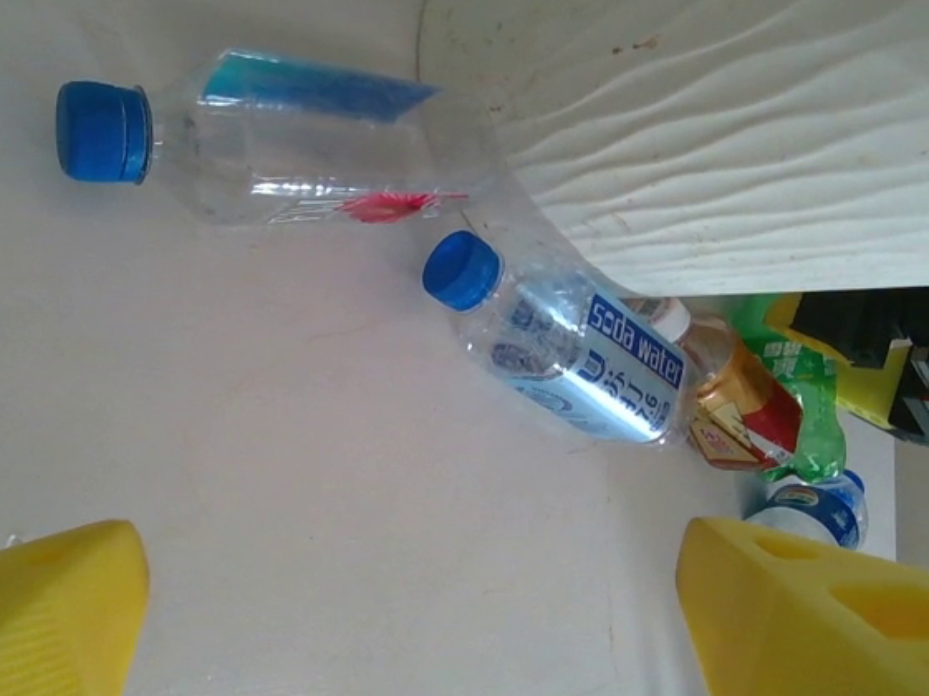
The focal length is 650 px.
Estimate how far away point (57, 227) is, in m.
0.218
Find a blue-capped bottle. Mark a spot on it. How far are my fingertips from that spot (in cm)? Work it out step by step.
Where the fingertips would meet: pixel (410, 553), depth ≈ 9.4 cm
Blue-capped bottle: pixel (540, 323), depth ≈ 28.3 cm
Forward = object depth − fingertip depth = 28.3 − 9.4 = 18.9 cm
Right of the fingertips ≈ 5.9 cm
Down from the fingertips ≈ -2.9 cm
Straight-line distance = √(forward² + right² + down²) = √(18.9² + 5.9² + (-2.9)²) = 20.0 cm
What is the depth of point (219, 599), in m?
0.239
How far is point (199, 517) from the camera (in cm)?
23.7
